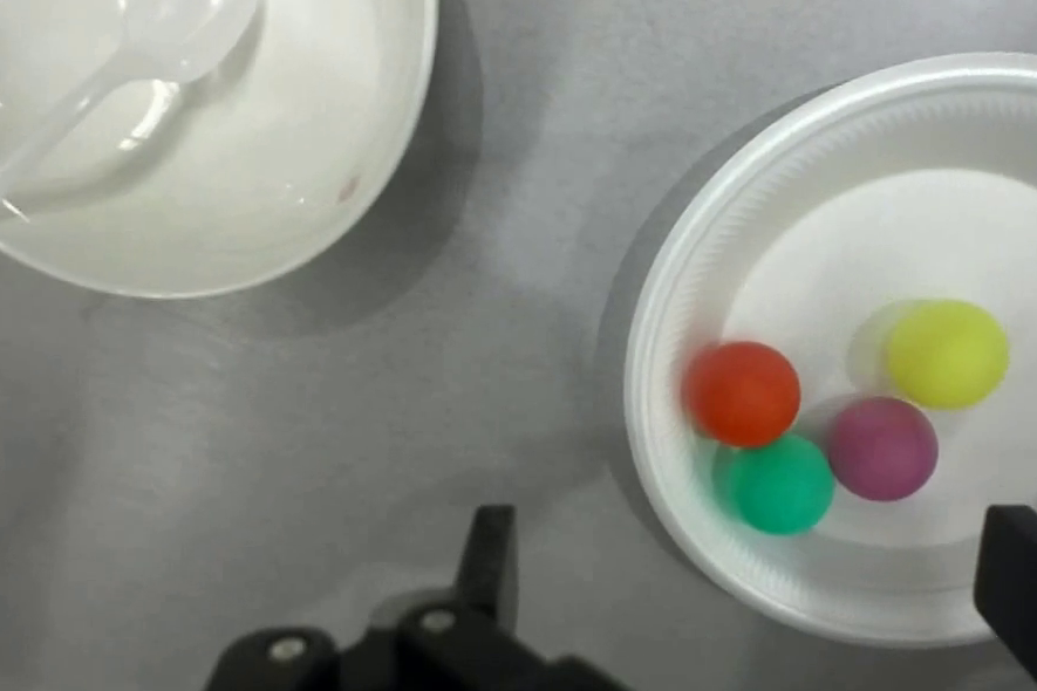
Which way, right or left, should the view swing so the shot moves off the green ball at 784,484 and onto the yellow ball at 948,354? right
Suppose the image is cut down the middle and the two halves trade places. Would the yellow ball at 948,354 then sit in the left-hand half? yes
